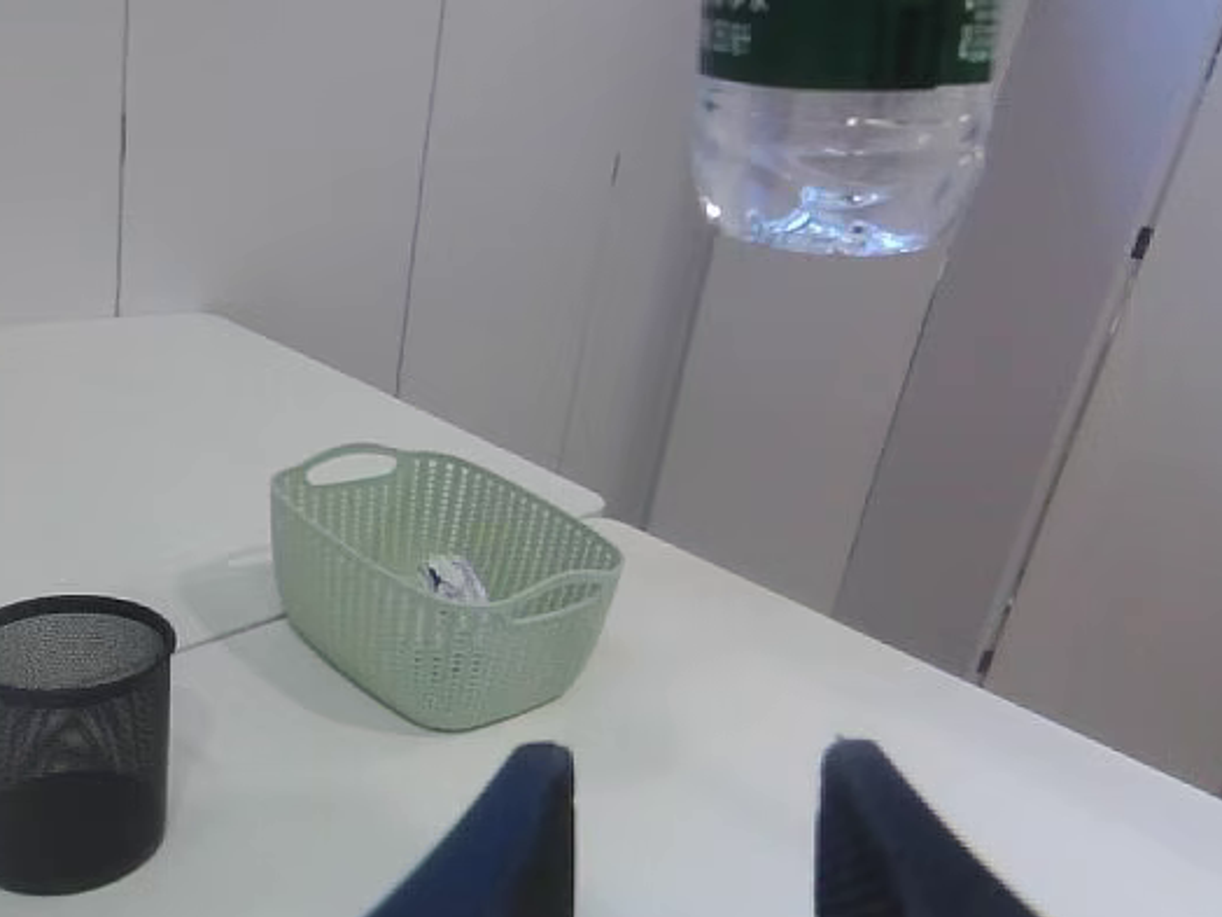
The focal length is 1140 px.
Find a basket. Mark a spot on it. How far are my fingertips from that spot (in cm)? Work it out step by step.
Where the fingertips would meet: pixel (700, 824), depth ≈ 12.0 cm
Basket: pixel (460, 666), depth ≈ 63.3 cm
Ahead = object depth - fingertip depth = 63.3 - 12.0 = 51.3 cm
Right of the fingertips ≈ -12.3 cm
Down from the fingertips ≈ 4.8 cm
Total distance = √(ahead² + right² + down²) = √(51.3² + (-12.3)² + 4.8²) = 53.0 cm
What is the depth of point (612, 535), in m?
0.95
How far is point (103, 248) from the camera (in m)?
1.15
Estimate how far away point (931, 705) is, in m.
0.80
